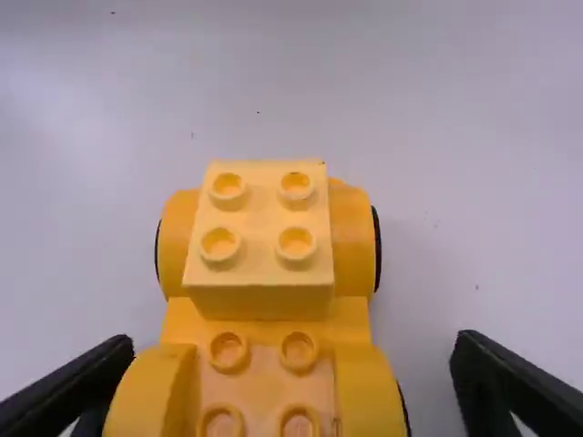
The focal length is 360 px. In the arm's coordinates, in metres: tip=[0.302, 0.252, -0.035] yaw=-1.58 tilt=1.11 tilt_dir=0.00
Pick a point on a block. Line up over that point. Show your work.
Block: at (260, 259)
Where the gripper would land: (295, 353)
Error right in the picture ≈ -0.006 m
Error up in the picture ≈ 0.009 m
Picture right, in the arm's axes = (cos(yaw), sin(yaw)) = (cos(-1.58), sin(-1.58)) = (-0.009, -1.000)
Picture up, in the arm's axes = (-sin(yaw), cos(yaw)) = (1.000, -0.009)
Move = error right × picture right + error up × picture up = -0.006 × (-0.009, -1.000) + 0.009 × (1.000, -0.009) = (0.009, 0.006) m
New position = tip + move = (0.302, 0.252) + (0.009, 0.006) = (0.311, 0.258) m
Distance to move = √(0.009² + 0.006²) = 0.011 m
Lined up already (within 0.02 m)? 0.011 < 0.02, so yes
